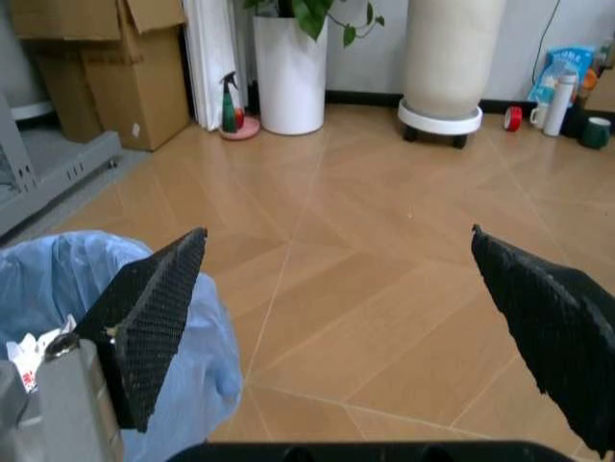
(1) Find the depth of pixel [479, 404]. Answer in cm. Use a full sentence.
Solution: From where the picture was taken, pixel [479, 404] is about 62.1 cm away.
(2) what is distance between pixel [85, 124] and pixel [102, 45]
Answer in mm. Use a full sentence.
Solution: The real-world distance between pixel [85, 124] and pixel [102, 45] is approximately 347 mm.
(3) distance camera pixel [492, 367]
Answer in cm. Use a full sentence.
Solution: The camera is separated from pixel [492, 367] by 67.9 cm.
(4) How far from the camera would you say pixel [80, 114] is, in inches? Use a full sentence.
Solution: The z-distance from the camera to pixel [80, 114] is 58.6 in.
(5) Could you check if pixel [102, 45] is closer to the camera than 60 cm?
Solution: nope
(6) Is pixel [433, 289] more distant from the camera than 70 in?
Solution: nope
